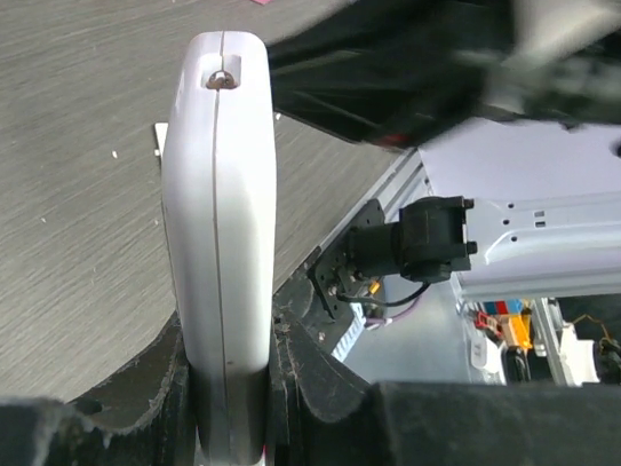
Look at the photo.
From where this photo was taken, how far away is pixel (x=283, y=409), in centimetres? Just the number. 7
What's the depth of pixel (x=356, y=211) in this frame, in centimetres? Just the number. 67
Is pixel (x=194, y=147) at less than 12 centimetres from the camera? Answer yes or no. yes
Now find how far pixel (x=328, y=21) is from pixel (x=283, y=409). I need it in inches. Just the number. 8
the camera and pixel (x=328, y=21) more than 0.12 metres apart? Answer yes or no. yes
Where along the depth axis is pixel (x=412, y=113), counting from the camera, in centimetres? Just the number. 24
